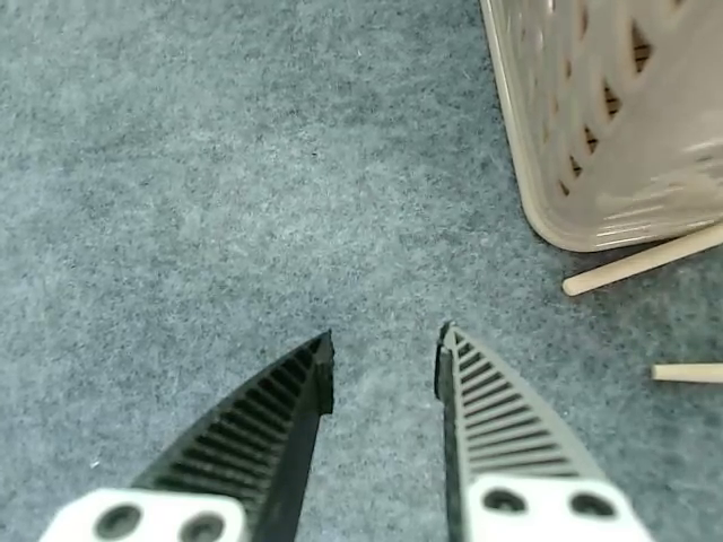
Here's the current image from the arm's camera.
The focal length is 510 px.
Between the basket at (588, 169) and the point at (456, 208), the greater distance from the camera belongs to the point at (456, 208).
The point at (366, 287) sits 17.2 centimetres from the camera.
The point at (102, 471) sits 17.8 centimetres from the camera.
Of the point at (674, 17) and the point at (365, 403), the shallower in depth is the point at (674, 17).
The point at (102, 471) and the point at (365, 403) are 9.6 centimetres apart.
